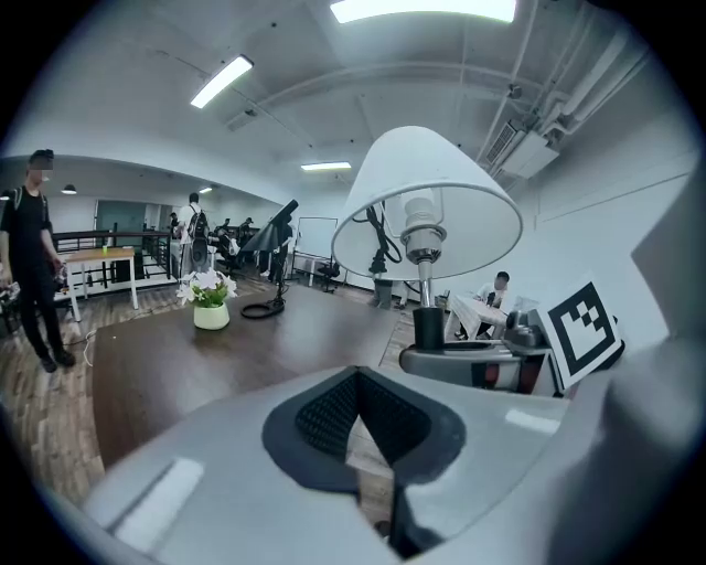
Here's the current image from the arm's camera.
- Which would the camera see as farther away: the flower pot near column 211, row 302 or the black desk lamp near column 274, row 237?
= black desk lamp
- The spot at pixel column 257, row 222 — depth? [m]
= 4.193
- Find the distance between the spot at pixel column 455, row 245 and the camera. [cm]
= 22.8
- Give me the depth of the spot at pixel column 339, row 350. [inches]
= 20.5
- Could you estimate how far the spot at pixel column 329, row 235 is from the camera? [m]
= 3.437
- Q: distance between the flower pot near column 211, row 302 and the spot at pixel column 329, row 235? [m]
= 3.180
